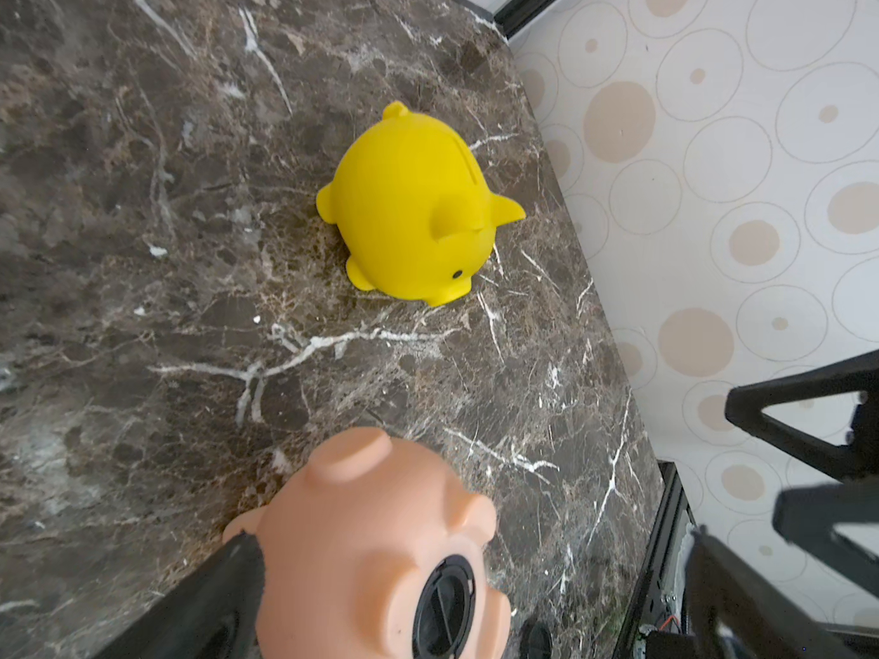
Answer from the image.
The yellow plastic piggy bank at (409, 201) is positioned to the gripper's left.
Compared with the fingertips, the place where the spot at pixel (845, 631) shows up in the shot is lower.
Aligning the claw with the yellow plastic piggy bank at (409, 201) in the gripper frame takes 37 mm left and 31 mm up.
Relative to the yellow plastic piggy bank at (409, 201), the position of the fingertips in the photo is lower.
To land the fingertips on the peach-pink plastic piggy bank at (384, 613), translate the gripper 31 mm left, 68 mm down and 28 mm forward.
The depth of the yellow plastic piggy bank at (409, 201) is 252 mm.
